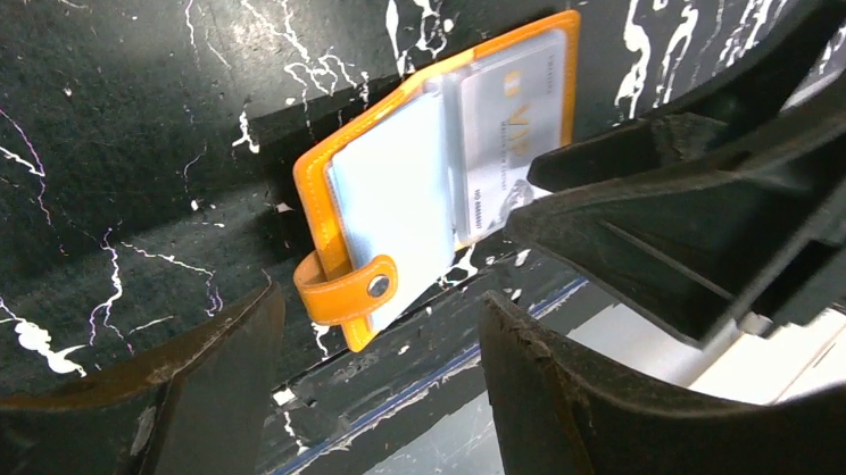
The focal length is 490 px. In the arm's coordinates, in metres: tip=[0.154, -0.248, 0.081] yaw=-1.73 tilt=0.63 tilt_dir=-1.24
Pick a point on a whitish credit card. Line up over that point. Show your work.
Whitish credit card: pixel (512, 88)
Going straight down, the gripper lands at: (318, 233)
Offset right in the picture: about 0.102 m
Offset up in the picture: about 0.032 m
Picture right, in the arm's axes = (cos(yaw), sin(yaw)) = (cos(-1.73), sin(-1.73)) = (-0.159, -0.987)
Picture up, in the arm's axes = (-sin(yaw), cos(yaw)) = (0.987, -0.159)
Move = offset right * picture right + offset up * picture up = 0.102 * (-0.159, -0.987) + 0.032 * (0.987, -0.159) = (0.015, -0.106) m
Goal = tip + move = (0.154, -0.248) + (0.015, -0.106) = (0.169, -0.354) m
Length of the move = sqrt(0.015^2 + (-0.106)^2) = 0.107 m
Already lined up (within 0.02 m)? 0.107 >= 0.02, so no
